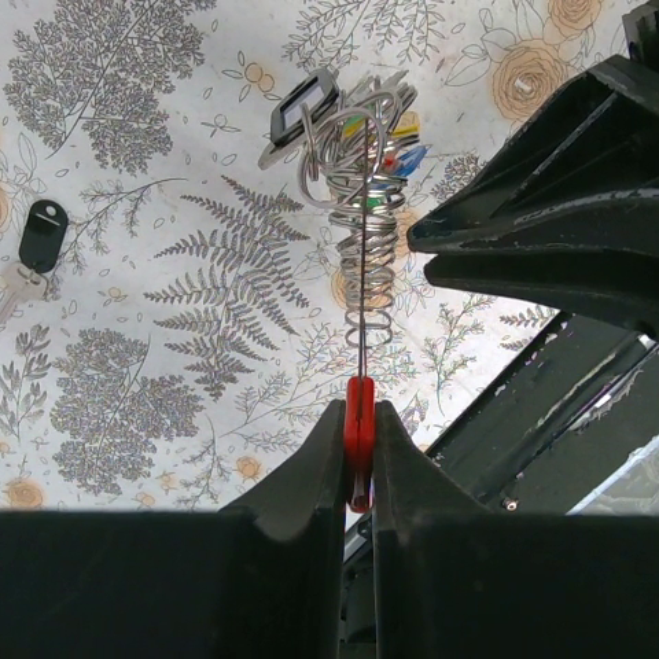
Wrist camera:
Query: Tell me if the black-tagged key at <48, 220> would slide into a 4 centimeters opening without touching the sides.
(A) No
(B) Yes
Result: B
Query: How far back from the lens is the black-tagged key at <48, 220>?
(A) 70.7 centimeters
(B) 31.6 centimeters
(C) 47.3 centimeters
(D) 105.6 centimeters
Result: B
